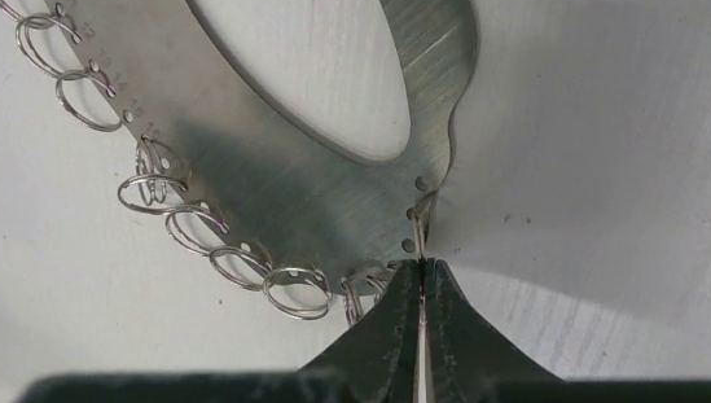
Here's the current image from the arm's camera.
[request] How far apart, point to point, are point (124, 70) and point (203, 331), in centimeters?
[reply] ~9.9 cm
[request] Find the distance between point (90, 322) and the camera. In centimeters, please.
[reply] Maybe 26.0 cm.
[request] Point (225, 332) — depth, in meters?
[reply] Point (225, 332) sits about 0.218 m away.
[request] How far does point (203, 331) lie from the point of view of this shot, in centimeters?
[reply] Point (203, 331) sits about 22.3 cm away.
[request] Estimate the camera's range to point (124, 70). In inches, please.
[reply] Estimated at 7.5 in.
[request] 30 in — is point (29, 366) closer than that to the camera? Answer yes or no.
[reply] yes
